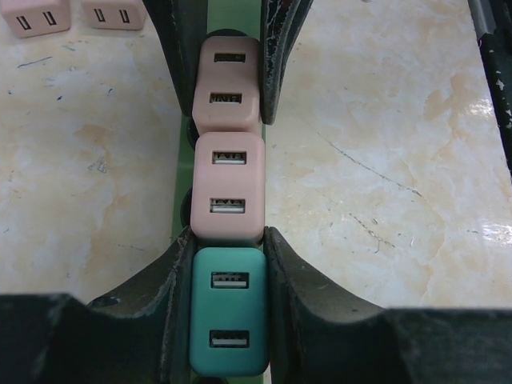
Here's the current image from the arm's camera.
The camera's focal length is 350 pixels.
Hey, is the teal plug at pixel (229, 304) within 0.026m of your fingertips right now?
no
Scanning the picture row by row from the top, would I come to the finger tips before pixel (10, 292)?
yes
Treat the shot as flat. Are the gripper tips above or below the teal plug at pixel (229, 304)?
above
